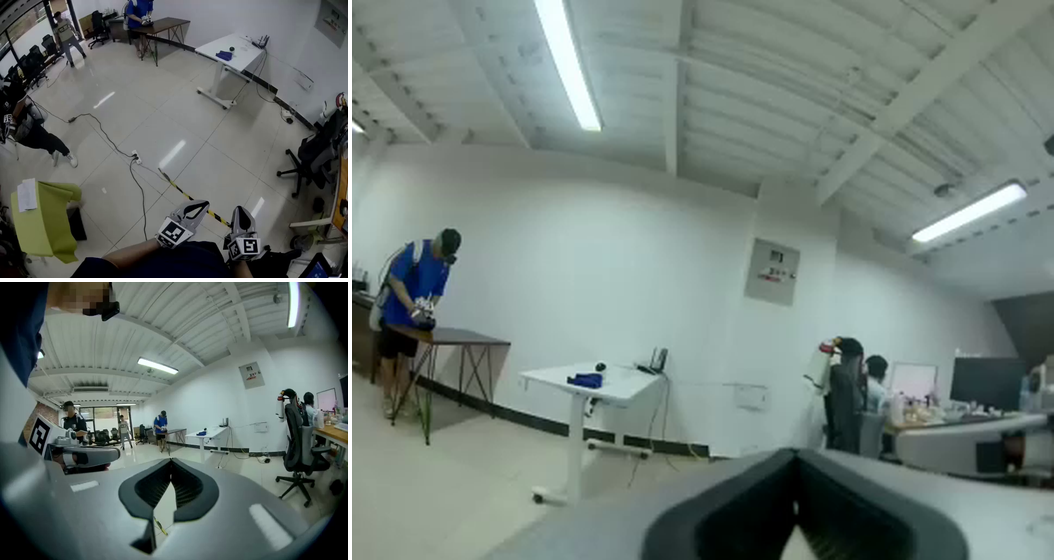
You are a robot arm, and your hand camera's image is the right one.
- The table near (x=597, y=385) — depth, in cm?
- The table near (x=597, y=385) sits about 125.9 cm away.
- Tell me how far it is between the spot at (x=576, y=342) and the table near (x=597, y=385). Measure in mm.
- That's roughly 1165 mm.
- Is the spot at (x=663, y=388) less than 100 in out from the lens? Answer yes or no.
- yes
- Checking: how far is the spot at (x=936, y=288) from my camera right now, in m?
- Roughly 2.593 m.
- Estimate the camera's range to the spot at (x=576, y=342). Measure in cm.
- I'd say 227.3 cm.
